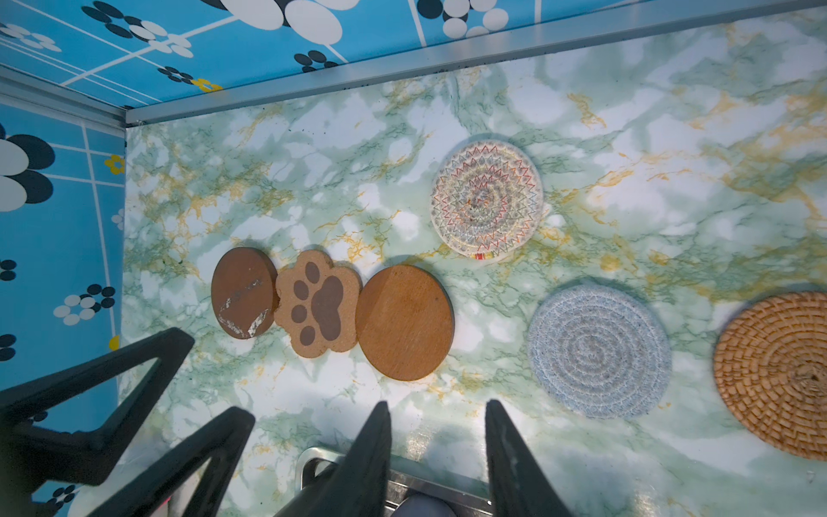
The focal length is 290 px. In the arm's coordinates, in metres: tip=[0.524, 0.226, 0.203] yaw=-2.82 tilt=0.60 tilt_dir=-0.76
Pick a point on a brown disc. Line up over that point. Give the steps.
Brown disc: pixel (403, 309)
Spot straight below the gripper: (491, 323)
Error right in the image ≈ -0.085 m
Error up in the image ≈ 0.009 m
Image right, in the arm's axes = (cos(yaw), sin(yaw)) = (cos(-2.82), sin(-2.82)) = (-0.949, -0.316)
Image up, in the arm's axes = (-sin(yaw), cos(yaw)) = (0.316, -0.949)
Move = error right · image right + error up · image up = -0.085 · (-0.949, -0.316) + 0.009 · (0.316, -0.949) = (0.084, 0.018) m
New position = tip + move = (0.524, 0.226) + (0.084, 0.018) = (0.608, 0.244) m
Distance to move = √(0.084² + 0.018²) = 0.086 m
Lined up already (within 0.02 m)? 0.086 ≥ 0.02, so no
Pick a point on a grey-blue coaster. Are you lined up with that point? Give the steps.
Grey-blue coaster: pixel (598, 343)
Spot straight below the gripper: (491, 323)
Error right in the image ≈ 0.088 m
Error up in the image ≈ -0.009 m
Image right, in the arm's axes = (cos(yaw), sin(yaw)) = (cos(-2.82), sin(-2.82)) = (-0.949, -0.316)
Image up, in the arm's axes = (-sin(yaw), cos(yaw)) = (0.316, -0.949)
Move = error right · image right + error up · image up = 0.088 · (-0.949, -0.316) + (-0.009) · (0.316, -0.949) = (-0.086, -0.019) m
New position = tip + move = (0.524, 0.226) + (-0.086, -0.019) = (0.438, 0.207) m
Distance to move = √((-0.086)² + (-0.019)²) = 0.088 m
Lined up (within 0.02 m)? 0.088 ≥ 0.02, so no
